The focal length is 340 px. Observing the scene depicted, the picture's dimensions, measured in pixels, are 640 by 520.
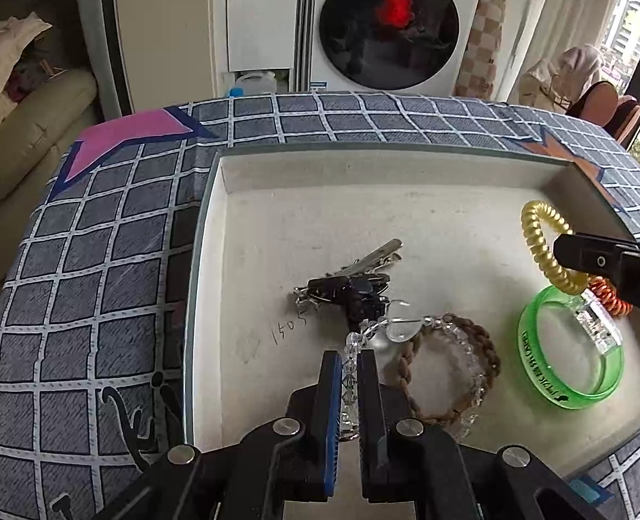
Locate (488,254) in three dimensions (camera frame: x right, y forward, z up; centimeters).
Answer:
(10.6, 19.7, 0.4)

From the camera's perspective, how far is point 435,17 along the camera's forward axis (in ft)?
3.004

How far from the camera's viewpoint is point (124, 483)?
0.109 metres

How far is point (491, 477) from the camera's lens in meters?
0.057

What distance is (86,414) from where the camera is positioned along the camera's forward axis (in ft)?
0.419

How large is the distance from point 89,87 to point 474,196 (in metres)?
1.005

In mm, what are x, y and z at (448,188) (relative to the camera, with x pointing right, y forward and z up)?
(95, 237, 54)

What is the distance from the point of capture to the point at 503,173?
0.236 m

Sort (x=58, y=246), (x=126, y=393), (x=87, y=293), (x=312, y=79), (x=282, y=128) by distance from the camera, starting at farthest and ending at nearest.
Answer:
(x=312, y=79), (x=282, y=128), (x=58, y=246), (x=87, y=293), (x=126, y=393)

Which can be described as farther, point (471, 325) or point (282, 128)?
point (282, 128)

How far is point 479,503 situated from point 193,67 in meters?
0.984

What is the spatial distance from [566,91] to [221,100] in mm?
1000

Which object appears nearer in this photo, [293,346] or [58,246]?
[293,346]

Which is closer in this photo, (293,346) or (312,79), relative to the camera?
(293,346)

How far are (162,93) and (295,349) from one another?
93.3 cm

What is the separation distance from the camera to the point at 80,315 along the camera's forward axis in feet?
0.534

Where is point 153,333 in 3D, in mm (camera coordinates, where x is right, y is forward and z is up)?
(-87, 157, -36)

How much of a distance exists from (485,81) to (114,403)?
152.6cm

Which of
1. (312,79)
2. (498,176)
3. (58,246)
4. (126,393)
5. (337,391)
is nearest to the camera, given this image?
(337,391)

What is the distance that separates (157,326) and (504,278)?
20.0 cm

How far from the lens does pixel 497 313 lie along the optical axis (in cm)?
16.8

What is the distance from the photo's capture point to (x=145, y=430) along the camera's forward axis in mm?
125

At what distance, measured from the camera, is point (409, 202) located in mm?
223
